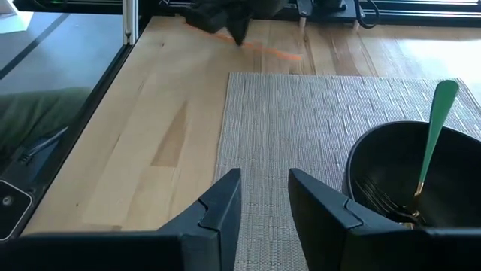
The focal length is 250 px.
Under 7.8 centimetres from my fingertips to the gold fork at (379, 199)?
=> No
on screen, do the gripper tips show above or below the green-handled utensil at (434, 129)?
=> Below
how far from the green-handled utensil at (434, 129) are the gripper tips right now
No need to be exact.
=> Around 8 inches
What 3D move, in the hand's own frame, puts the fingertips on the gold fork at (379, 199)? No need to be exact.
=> Right 5 inches, then down 3 inches, then forward 4 inches
